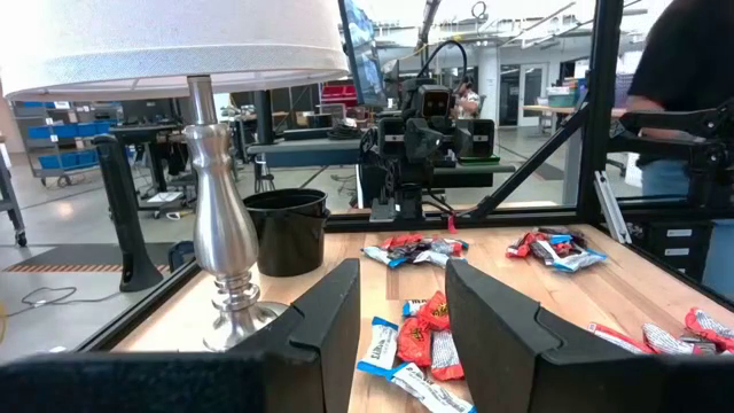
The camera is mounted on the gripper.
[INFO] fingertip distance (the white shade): 213 millimetres
